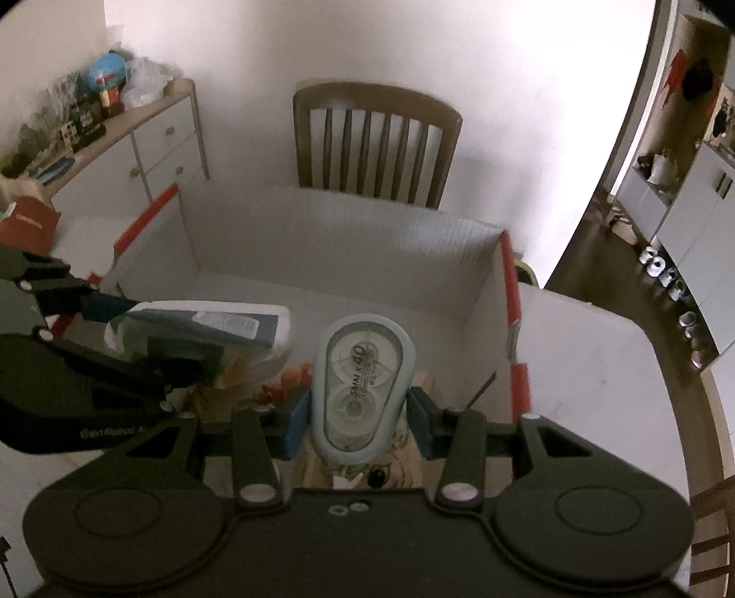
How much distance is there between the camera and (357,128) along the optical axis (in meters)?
0.870

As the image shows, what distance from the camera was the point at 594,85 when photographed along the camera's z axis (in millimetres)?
607

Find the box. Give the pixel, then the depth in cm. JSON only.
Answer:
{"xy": [322, 239], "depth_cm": 27.3}

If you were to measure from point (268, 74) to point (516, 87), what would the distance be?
2.233 feet

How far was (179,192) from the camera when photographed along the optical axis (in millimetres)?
256

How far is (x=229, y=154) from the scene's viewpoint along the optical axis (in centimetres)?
98.5

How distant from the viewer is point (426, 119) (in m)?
0.767

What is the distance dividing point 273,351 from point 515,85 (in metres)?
0.932

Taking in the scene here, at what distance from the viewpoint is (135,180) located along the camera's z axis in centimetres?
67.9

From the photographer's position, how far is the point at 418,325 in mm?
305

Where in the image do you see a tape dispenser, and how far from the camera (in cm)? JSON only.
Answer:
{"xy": [363, 387], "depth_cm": 14.1}

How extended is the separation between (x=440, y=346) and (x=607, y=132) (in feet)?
3.132

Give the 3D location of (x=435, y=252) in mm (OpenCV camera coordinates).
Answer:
(58, -48, 259)

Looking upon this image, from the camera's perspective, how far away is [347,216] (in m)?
0.252

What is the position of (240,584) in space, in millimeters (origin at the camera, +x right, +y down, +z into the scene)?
(-16, 37, 34)

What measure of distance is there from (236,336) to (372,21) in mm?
885

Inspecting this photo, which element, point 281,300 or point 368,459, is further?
point 281,300

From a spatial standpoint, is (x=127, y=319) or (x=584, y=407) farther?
(x=584, y=407)

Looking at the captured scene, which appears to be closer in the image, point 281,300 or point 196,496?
point 196,496
